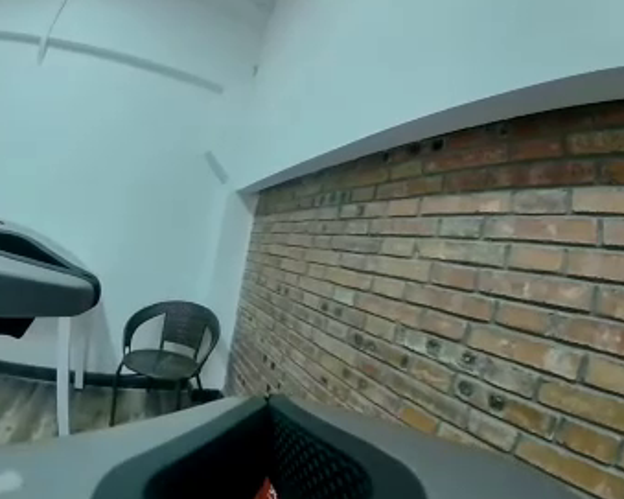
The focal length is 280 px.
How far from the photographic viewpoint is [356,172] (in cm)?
99.4

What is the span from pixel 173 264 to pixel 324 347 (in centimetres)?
112.0

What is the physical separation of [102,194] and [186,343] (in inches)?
40.42

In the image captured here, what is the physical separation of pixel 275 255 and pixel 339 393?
0.768 metres

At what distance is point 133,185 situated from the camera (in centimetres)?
143.1

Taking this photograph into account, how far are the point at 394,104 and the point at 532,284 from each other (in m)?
0.526

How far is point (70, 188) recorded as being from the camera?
4.046 feet

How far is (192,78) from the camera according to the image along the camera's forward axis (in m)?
1.572

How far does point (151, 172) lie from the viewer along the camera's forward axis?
1.485 metres

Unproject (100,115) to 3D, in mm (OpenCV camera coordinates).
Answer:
(-1239, -833, 1295)

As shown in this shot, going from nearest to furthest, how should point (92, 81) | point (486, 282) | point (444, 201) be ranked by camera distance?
point (486, 282) < point (444, 201) < point (92, 81)

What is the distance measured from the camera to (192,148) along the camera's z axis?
160.8 cm

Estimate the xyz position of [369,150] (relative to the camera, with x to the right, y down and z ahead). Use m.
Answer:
(0.180, -0.308, 0.844)

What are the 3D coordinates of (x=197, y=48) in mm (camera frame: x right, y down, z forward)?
(-735, -1385, 1569)

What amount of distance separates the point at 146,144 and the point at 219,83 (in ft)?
2.151

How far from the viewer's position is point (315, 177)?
1211mm

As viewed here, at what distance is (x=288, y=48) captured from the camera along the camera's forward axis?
4.564 feet

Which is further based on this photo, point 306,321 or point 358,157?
point 306,321

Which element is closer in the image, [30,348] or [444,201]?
[444,201]

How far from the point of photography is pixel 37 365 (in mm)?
1122

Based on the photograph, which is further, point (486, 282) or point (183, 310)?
point (183, 310)

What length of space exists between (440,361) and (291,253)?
80.5cm

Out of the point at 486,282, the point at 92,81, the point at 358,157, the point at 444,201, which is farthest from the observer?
the point at 92,81
